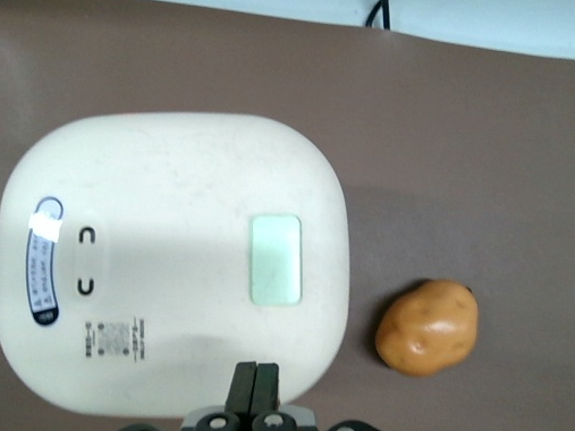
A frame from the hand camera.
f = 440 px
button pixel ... column 277, row 258
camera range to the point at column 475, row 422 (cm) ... 39
